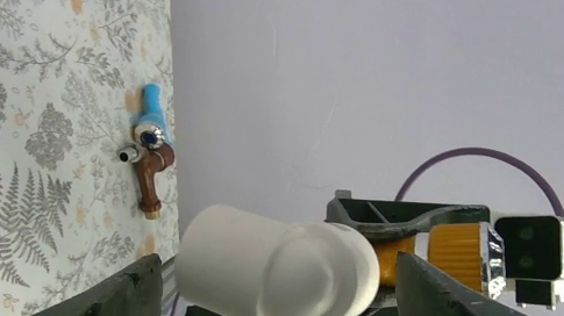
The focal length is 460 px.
How far do the fingertips need to slide left or right to match up with the orange knob? In m, please.
right by 0.078
How far must the end effector move forward until its tips are level with the orange knob? In m, please.
0.030
How far must the arm move sideways so the gripper is aligned with the white elbow fitting? In m, please.
right by 0.002
